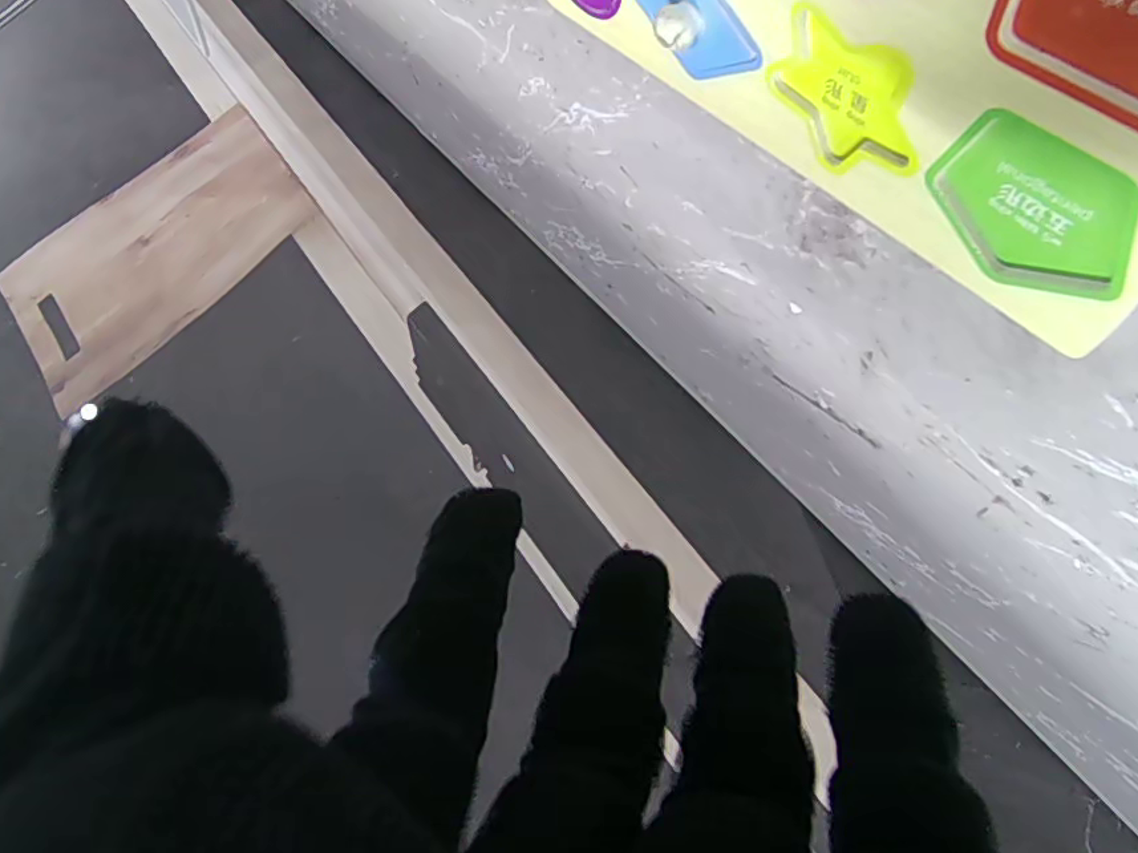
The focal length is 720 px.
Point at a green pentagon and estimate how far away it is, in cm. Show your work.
Pixel: (1037, 207)
Edge pixels: (937, 159), (1129, 265)
Apparent size = sqrt((1129 - 937)^2 + (265 - 159)^2) = 219 px
Actual size ≈ 4.6 cm
Distance from the camera = focal length * actual size / apparent size = 720 * 4.6 / 219 = 15.1 cm
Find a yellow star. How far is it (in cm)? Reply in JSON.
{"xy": [846, 100], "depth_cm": 18.6}
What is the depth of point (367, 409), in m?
0.598
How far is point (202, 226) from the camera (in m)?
0.699
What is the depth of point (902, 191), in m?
0.192
